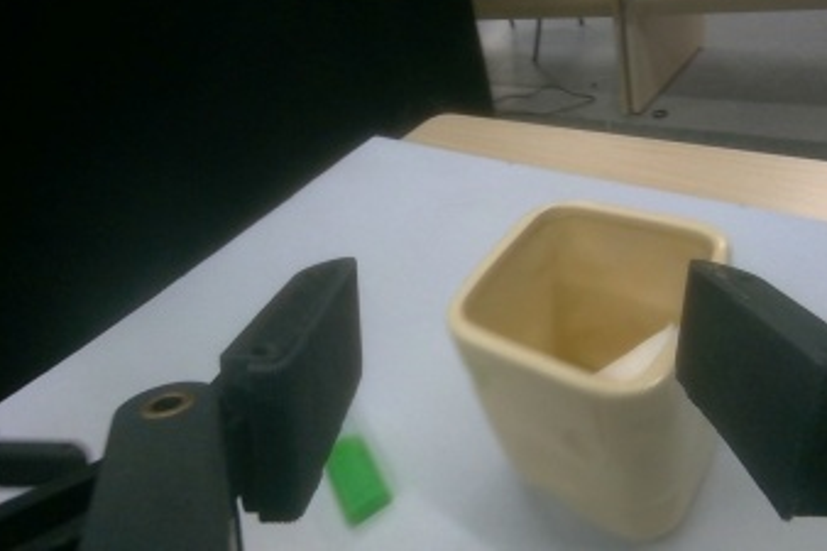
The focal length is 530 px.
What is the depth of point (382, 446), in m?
0.289
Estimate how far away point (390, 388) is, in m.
0.319
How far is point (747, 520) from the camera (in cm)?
21.7
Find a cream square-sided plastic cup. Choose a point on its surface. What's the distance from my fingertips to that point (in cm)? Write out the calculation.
Where the fingertips would meet: at (513, 288), depth ≈ 11.2 cm
Cream square-sided plastic cup: at (571, 295), depth ≈ 24.5 cm
Ahead = object depth − fingertip depth = 24.5 − 11.2 = 13.3 cm
Right of the fingertips ≈ 3.7 cm
Down from the fingertips ≈ 1.1 cm
Straight-line distance = √(ahead² + right² + down²) = √(13.3² + 3.7² + 1.1²) = 13.8 cm
